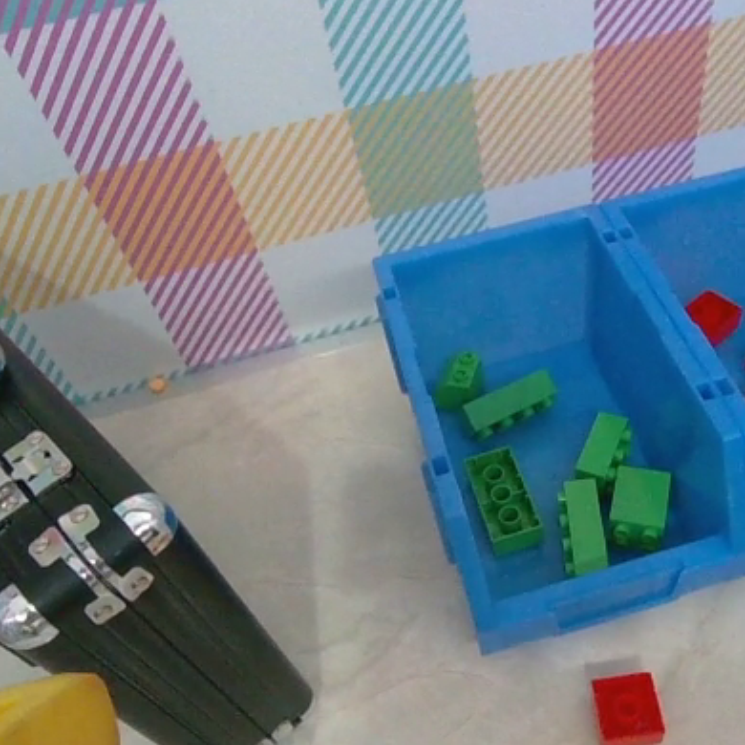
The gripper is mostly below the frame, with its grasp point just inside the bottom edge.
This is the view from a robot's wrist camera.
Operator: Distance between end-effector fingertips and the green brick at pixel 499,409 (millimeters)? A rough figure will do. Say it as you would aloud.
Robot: Four hundred seven millimetres
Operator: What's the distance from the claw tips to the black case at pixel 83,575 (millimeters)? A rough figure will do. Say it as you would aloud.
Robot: One hundred ninety-five millimetres
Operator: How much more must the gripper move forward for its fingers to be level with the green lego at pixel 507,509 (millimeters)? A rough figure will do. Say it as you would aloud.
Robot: Three hundred twenty-four millimetres
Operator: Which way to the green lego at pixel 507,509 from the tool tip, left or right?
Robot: Right
